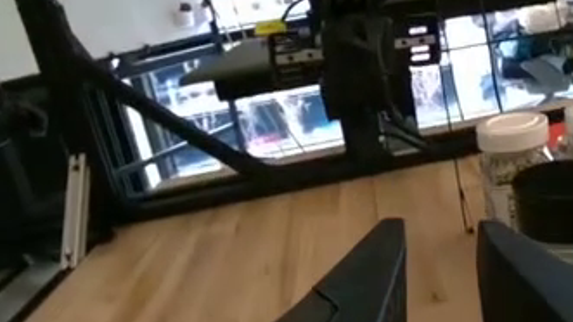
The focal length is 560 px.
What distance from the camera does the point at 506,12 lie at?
1.015 metres

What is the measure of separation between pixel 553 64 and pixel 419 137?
2497 mm

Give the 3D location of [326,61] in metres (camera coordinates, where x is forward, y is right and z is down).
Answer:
(0.575, 0.042, -0.102)

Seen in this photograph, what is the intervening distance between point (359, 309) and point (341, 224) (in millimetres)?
572

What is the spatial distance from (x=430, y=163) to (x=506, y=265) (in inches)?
27.15

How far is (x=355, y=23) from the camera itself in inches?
22.53

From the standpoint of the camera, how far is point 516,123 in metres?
0.322

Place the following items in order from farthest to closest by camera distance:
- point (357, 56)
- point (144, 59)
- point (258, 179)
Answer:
point (144, 59) > point (258, 179) > point (357, 56)

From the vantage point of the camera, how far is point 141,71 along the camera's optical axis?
309.2 cm

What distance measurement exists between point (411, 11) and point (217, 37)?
251.0 cm

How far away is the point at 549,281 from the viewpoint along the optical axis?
72 millimetres

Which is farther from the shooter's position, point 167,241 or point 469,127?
point 469,127

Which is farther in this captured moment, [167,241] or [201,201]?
[201,201]

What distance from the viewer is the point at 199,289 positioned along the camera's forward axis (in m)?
0.575

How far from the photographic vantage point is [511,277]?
78 millimetres

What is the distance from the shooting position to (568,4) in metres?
2.438

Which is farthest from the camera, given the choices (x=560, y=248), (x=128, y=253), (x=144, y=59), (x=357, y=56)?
(x=144, y=59)

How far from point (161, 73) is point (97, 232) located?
8.214ft

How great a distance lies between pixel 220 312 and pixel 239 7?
3.126 meters

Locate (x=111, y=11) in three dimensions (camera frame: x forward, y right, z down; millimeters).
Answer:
(2923, -836, -736)

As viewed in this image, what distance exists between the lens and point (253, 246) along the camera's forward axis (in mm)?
643

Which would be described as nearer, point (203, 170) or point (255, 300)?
point (255, 300)

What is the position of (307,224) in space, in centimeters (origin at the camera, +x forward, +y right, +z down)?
(66.3, 2.7, 7.3)
